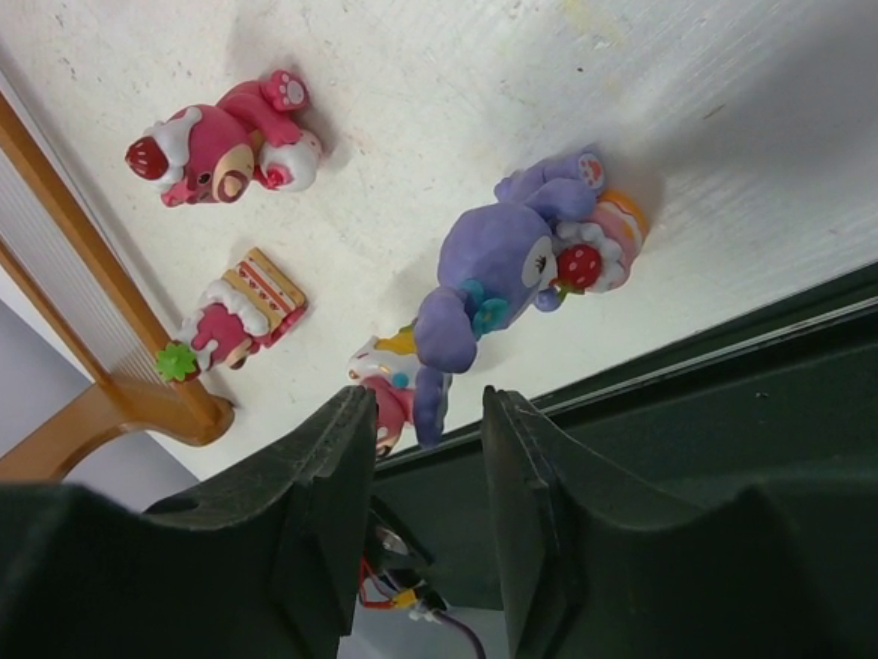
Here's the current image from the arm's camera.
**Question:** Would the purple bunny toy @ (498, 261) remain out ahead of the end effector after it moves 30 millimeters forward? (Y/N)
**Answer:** N

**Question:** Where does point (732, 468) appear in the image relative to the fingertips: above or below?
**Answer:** below

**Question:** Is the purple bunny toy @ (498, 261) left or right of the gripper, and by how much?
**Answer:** 1.8 centimeters to the right

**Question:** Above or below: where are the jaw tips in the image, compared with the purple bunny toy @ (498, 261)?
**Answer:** below

